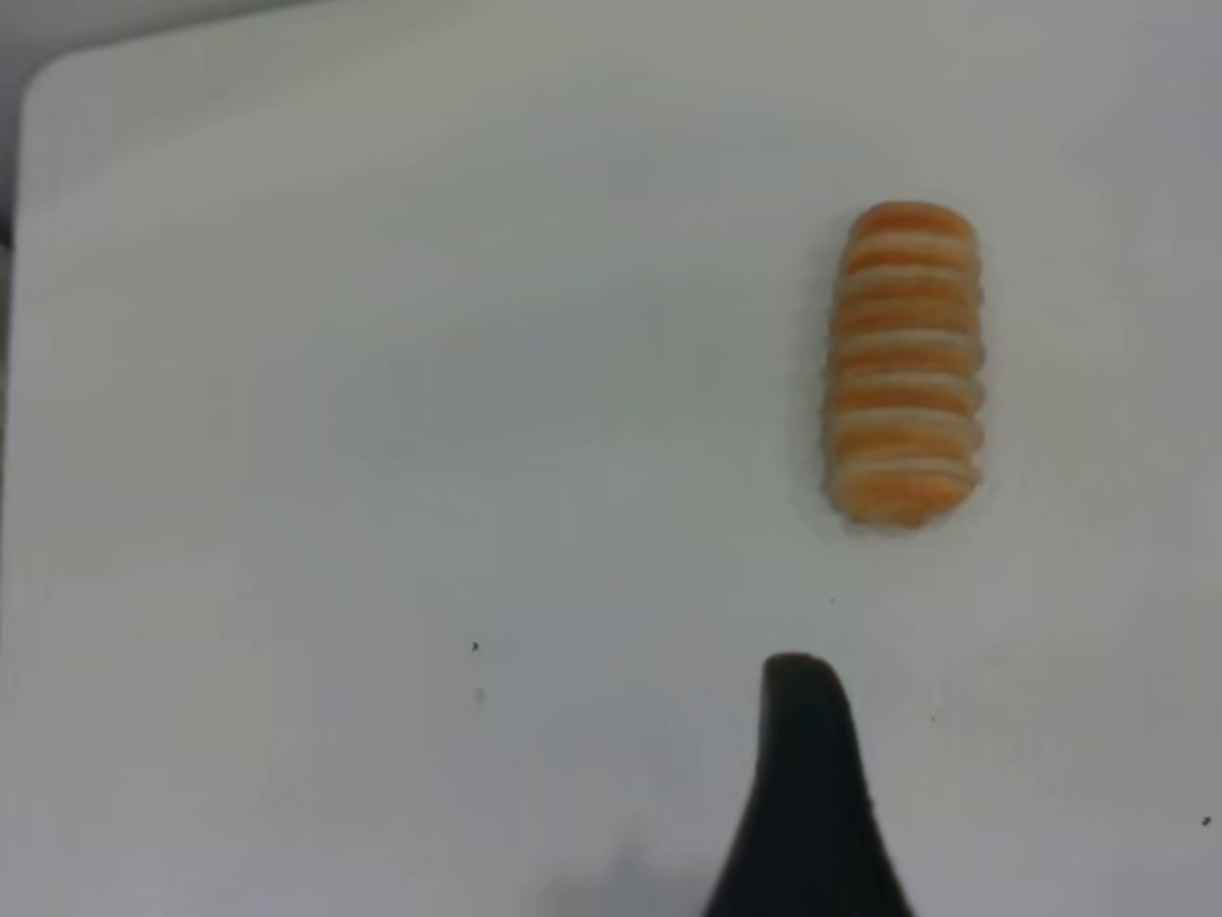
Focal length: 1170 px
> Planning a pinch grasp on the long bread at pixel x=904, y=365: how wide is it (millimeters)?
63 mm
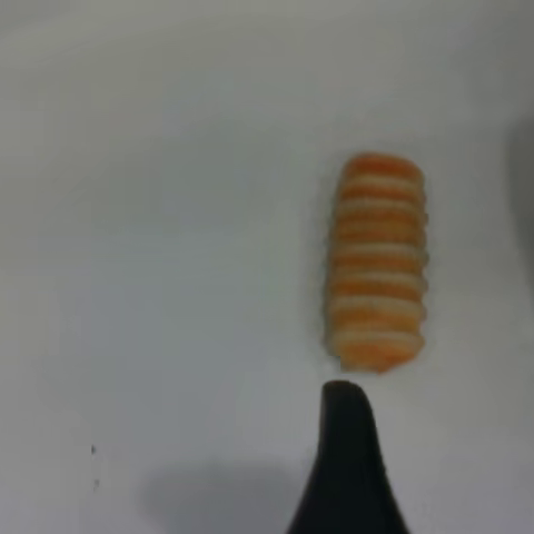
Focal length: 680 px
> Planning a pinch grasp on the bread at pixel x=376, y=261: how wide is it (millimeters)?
65 mm
